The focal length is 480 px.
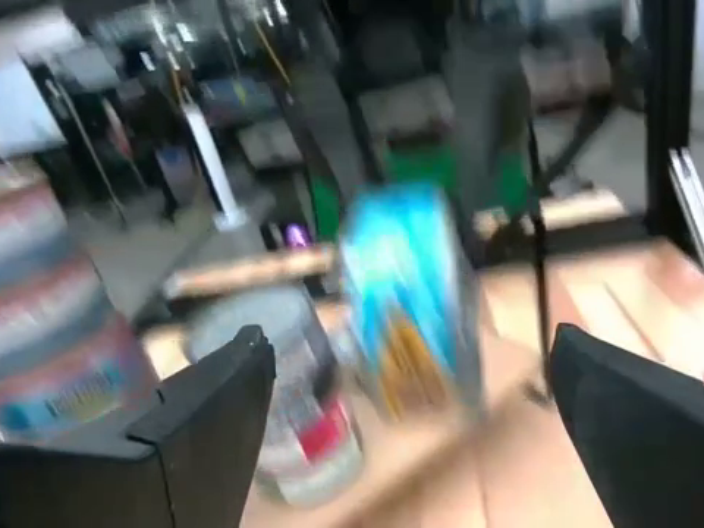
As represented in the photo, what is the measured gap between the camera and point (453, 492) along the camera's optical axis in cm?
34.8

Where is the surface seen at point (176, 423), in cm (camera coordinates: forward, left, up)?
(6.4, 2.4, -2.1)

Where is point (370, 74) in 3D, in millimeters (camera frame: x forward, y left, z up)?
(215, -8, 86)

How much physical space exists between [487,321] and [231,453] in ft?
1.570

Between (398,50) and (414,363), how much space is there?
5.59 inches

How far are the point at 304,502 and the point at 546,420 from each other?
0.207 meters

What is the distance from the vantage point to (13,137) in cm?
406.7

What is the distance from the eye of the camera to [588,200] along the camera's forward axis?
2.343 feet

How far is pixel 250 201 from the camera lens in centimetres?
400.9

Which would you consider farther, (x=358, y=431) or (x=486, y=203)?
(x=358, y=431)

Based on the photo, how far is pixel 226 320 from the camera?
0.305 metres

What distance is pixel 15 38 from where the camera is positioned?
14.172 feet

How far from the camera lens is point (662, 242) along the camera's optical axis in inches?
22.55

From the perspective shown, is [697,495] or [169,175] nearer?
[697,495]

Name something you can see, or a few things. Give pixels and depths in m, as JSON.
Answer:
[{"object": "tin", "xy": [399, 314], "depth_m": 0.140}]

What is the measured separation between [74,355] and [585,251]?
1.853ft

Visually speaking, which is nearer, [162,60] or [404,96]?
[404,96]

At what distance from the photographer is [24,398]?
0.760ft
